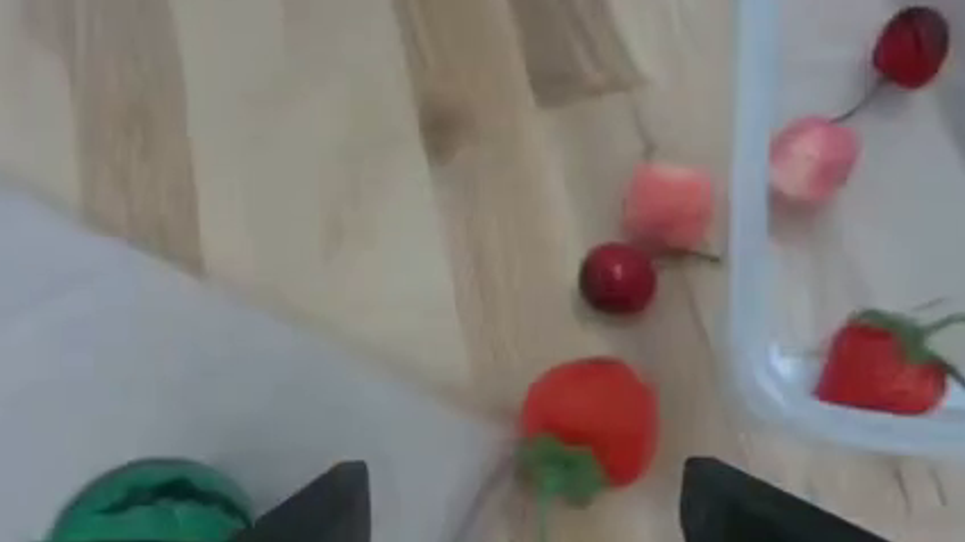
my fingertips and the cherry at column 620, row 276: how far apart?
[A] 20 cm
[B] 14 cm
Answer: [B]
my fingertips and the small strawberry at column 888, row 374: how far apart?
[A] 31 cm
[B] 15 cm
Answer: [B]
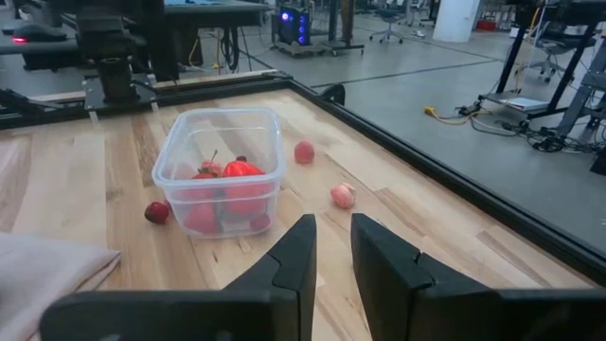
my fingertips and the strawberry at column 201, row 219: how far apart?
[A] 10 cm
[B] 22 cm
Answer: [B]
